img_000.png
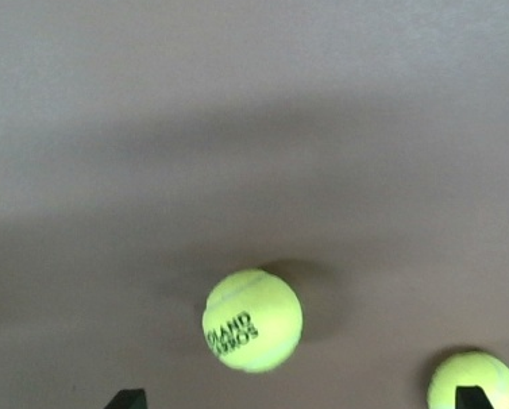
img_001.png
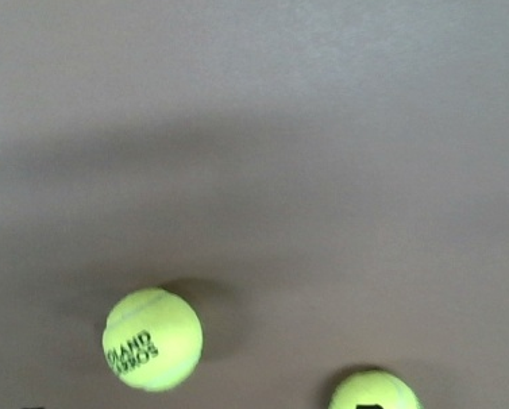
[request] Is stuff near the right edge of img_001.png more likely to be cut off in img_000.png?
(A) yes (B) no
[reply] A
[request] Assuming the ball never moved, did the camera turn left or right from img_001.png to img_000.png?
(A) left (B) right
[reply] A
